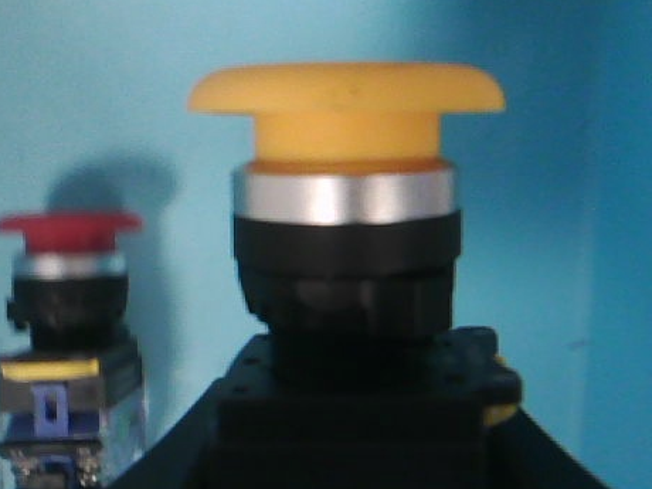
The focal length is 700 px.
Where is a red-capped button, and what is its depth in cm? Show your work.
Pixel: (60, 231)
Opposite edges: (68, 213), (68, 253)
Size in pixels = 253 − 213 = 40 px
Actual size ≈ 1.1 cm
Distance = focal length × actual size / size in pixels = 700 × 1.1 / 40 = 19.3 cm
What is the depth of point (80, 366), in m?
0.186
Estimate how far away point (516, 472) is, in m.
0.084
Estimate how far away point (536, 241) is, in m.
0.231
